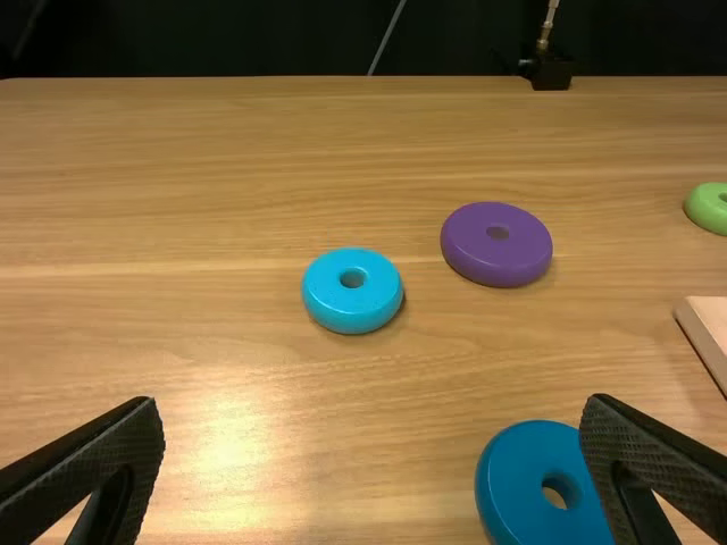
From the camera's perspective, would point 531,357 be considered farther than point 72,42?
No

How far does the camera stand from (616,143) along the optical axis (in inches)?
17.74

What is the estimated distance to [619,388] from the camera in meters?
0.240

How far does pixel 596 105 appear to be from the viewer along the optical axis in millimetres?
522

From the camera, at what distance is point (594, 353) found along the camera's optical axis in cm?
25.8

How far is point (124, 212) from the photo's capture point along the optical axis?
13.62 inches

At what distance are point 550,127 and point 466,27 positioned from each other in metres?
0.221

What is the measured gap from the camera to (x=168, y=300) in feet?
0.921

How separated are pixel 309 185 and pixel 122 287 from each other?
166mm

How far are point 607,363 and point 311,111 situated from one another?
0.383 m

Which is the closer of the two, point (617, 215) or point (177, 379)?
point (177, 379)

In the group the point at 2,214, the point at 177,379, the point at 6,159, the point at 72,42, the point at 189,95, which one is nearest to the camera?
the point at 177,379

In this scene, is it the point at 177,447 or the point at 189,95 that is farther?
the point at 189,95

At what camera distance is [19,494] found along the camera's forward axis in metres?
0.058

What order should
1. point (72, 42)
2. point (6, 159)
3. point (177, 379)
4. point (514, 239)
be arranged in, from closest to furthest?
point (177, 379) → point (514, 239) → point (6, 159) → point (72, 42)

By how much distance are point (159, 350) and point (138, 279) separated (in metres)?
0.065

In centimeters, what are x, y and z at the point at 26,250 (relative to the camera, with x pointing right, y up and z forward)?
(-24.2, 1.4, 31.2)

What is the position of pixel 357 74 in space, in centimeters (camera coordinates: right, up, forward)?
(-1.3, 26.2, 59.1)

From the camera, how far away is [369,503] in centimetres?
19.5

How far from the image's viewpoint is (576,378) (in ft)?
0.803

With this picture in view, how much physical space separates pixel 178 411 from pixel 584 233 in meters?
0.305

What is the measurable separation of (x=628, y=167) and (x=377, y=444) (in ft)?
1.192

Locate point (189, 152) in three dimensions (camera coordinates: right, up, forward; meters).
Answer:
(-0.168, 0.111, 0.416)
